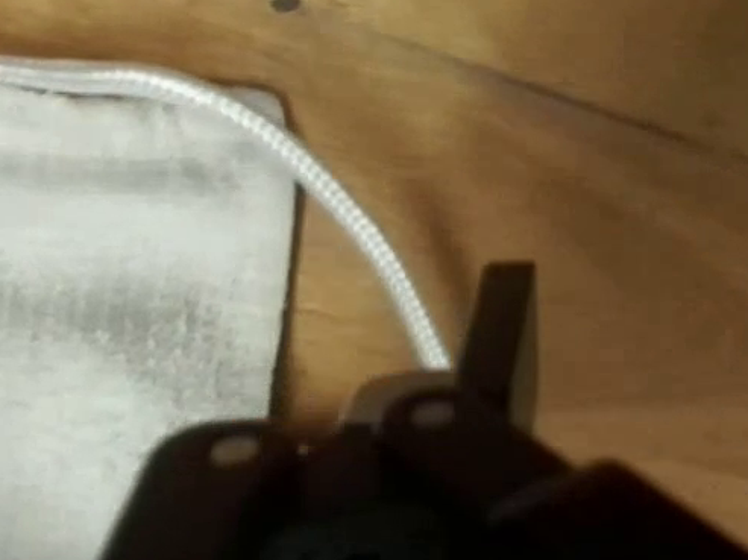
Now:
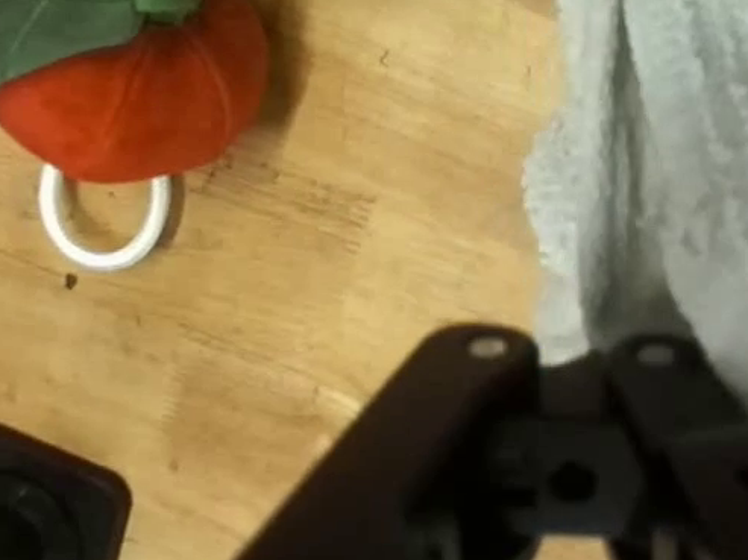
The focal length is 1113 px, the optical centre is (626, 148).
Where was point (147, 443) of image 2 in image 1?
out of view
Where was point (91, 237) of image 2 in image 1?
out of view
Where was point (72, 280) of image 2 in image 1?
out of view
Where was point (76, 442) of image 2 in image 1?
out of view
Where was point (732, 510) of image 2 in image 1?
on the gripper
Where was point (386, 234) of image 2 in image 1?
out of view
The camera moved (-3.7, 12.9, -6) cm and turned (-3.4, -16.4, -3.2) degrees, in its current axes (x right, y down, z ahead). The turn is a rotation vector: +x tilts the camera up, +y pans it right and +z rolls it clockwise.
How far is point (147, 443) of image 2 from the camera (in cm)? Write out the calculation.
In image 1: out of view, so can't triangulate
Estimated depth ≈ 42.3 cm
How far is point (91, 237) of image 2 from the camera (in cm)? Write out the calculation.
In image 1: out of view, so can't triangulate
Estimated depth ≈ 40.3 cm
